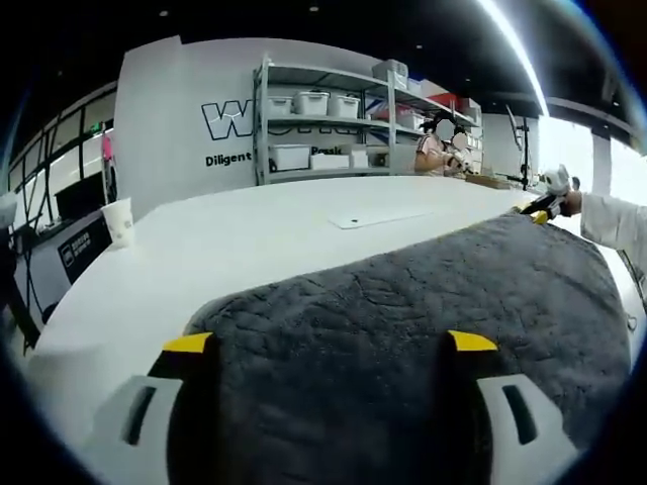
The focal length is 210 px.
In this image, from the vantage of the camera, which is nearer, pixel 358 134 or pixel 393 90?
pixel 393 90

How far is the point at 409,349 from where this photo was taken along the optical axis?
0.105 m

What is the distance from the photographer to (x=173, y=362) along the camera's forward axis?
0.216 ft

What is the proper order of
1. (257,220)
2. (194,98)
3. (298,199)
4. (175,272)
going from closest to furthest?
(175,272) < (257,220) < (298,199) < (194,98)

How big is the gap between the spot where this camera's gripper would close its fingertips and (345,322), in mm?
14

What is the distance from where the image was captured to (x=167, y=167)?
69.03 inches

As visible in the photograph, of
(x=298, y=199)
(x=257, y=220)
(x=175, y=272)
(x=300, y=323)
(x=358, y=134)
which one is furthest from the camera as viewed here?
(x=358, y=134)

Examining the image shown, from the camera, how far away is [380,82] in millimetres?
1961

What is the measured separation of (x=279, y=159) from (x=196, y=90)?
53.88 inches

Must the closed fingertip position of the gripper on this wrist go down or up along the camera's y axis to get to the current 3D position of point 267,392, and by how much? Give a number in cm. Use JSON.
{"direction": "down", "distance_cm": 2.1}

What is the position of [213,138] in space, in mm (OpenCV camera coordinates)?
(-1269, -1154, 1937)

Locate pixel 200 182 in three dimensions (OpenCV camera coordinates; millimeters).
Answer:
(-1421, -673, 2024)

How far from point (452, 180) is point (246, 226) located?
121.8cm

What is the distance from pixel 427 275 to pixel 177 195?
2.540 metres

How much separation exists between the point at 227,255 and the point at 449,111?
154.55 inches

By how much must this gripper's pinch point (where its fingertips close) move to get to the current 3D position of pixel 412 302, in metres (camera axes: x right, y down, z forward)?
(0.065, -0.007, 0.018)

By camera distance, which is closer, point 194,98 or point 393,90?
point 194,98

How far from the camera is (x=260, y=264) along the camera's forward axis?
214 mm

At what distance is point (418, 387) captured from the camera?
8.0 centimetres

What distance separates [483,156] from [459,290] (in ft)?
17.567

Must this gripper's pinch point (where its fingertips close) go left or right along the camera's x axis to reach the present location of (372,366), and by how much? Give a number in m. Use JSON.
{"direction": "right", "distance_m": 0.026}

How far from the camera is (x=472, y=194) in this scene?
646 millimetres

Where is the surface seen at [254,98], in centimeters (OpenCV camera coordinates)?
(-84.6, -166.1, 195.3)

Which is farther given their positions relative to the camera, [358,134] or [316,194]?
[358,134]

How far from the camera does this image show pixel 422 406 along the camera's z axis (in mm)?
69

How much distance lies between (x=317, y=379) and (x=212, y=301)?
103 mm

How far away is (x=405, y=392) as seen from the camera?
0.259 feet
